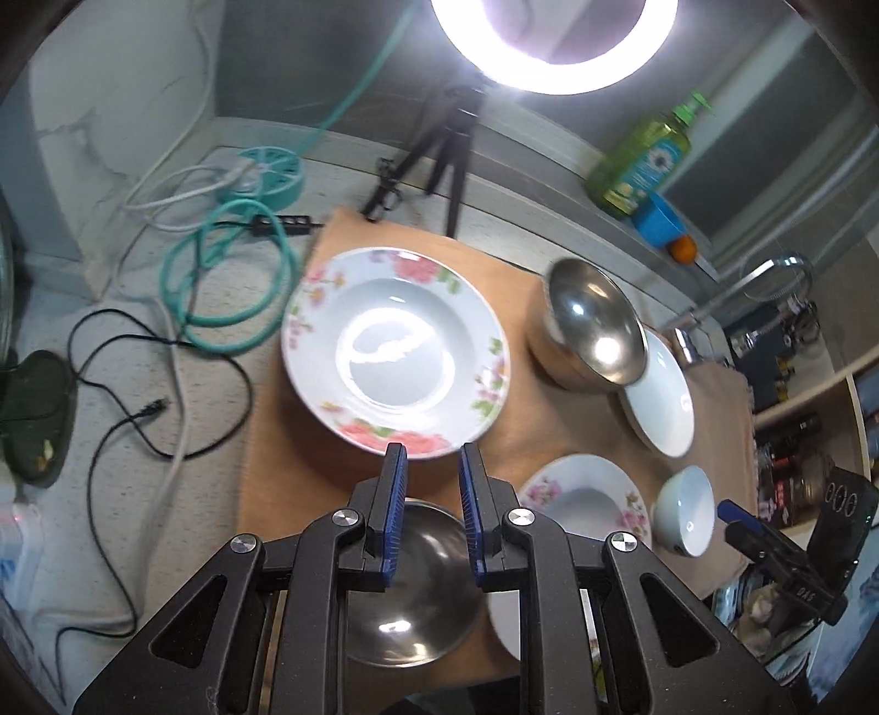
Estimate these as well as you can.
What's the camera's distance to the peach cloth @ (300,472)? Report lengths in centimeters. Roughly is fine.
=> 21 cm
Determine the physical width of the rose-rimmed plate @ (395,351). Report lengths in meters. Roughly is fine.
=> 0.18 m
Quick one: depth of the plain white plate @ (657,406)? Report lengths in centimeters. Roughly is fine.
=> 39 cm
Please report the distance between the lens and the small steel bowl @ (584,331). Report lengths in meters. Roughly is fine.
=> 0.34 m
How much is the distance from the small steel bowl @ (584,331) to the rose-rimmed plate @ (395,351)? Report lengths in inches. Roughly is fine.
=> 8 in
